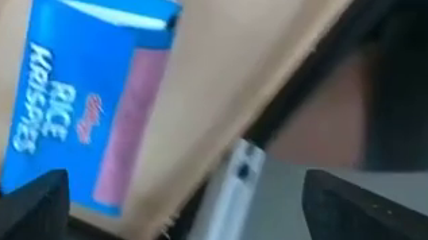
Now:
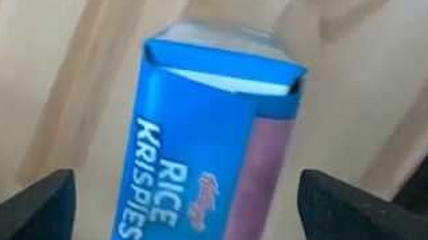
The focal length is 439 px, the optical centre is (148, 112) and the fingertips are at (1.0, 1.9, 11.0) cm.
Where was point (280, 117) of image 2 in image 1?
[158, 48]
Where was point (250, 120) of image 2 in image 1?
[131, 50]
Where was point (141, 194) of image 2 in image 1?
[34, 112]
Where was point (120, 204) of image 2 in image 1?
[15, 120]
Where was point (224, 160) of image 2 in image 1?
[108, 84]
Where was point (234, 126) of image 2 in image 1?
[117, 55]
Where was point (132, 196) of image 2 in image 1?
[26, 113]
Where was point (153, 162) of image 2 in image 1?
[45, 84]
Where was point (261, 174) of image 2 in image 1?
[140, 96]
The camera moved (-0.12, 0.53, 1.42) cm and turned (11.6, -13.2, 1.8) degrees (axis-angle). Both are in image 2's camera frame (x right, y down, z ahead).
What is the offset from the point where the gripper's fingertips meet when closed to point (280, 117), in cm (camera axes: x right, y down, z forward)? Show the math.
In image 1: (158, 48)
Lens distortion: small
With the camera's turn undone = (158, 48) rotated by (-11.6, 13.2, -1.8) degrees = (261, 135)
Parallax in x = 261 − 280 = -19 px
Pixels from centre = 261 − 148 = 113 px
Depth = (focal length × move right − pixels from centre × move ahead) ÷ parallax = (439 × (-0.12) − 113 × 1.42) ÷ (-19) = (-52.68 − 160.46) ÷ (-19) = -213.14 ÷ (-19) = 11.2 cm
Right of the camera = (x − centre x) × depth ÷ focal length = (280 − 148) × 11.2 ÷ 439 = 3.4 cm
Down from the camera = (y − centre y) × depth ÷ focal length = (117 − 112) × 11.2 ÷ 439 = 0.1 cm
From the fingertips = (right, down, depth) − fingertips = (3.4, 0.1, 11.2) − (1.0, 1.9, 11.0) = (2.4, -1.8, 0.2) cm
Between the fingers? maybe
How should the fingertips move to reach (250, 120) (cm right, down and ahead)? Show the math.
In image 1: (131, 50)
Lens distortion: small
With the camera's turn undone = (131, 50) rotated by (-11.6, 13.2, -1.8) degrees = (233, 138)
Parallax in y = 138 − 120 = 18 px
Pixels from centre = 138 − 112 = 26 px
Depth = (focal length × move down − pixels from centre × move ahead) ÷ parallax = (439 × 0.53 − 26 × 1.42) ÷ 18 = (232.67 − 36.92) ÷ 18 = 195.75 ÷ 18 = 10.9 cm
Right of the camera = (x − centre x) × depth ÷ focal length = (250 − 148) × 10.9 ÷ 439 = 2.5 cm
Down from the camera = (y − centre y) × depth ÷ focal length = (120 − 112) × 10.9 ÷ 439 = 0.2 cm
From the fingertips = (right, down, depth) − fingertips = (2.5, 0.2, 10.9) − (1.0, 1.9, 11.0) = (1.5, -1.7, -0.1) cm
Between the fingers? maybe
